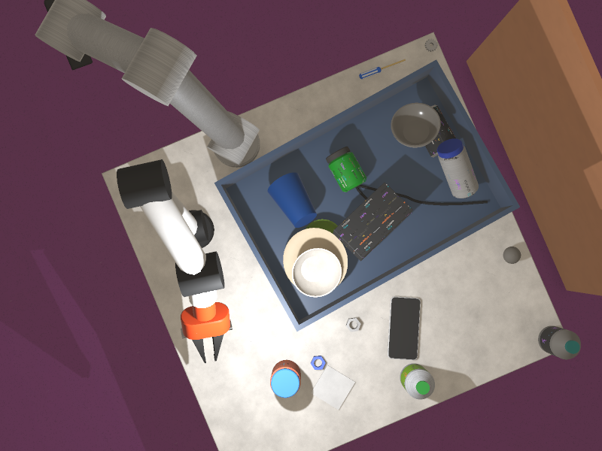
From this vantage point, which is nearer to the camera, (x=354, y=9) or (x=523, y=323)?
(x=523, y=323)

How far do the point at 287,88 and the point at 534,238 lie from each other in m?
1.017

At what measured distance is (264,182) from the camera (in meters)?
1.979

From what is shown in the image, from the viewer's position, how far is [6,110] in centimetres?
279.3

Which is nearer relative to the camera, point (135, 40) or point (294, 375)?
point (135, 40)

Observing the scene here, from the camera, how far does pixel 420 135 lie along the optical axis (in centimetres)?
190.0

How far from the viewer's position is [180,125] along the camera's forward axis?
2790mm

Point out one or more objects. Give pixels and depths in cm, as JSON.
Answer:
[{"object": "jar", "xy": [285, 379], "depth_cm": 182.6}, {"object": "screwdriver", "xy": [375, 71], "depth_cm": 197.4}]

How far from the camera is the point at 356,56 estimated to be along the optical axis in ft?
9.174

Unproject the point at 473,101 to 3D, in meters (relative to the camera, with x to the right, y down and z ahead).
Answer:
(0.609, -0.439, 2.791)

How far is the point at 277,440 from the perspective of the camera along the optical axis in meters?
1.962

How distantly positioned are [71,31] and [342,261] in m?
0.836

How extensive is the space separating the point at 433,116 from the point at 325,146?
0.917 feet

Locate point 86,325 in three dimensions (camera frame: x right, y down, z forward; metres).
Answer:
(-0.751, 0.351, 2.769)

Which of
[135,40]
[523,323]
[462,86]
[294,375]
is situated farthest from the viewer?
[462,86]

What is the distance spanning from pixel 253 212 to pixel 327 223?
0.187 metres

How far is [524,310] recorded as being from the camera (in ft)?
6.466

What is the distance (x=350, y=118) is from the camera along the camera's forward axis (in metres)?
1.962
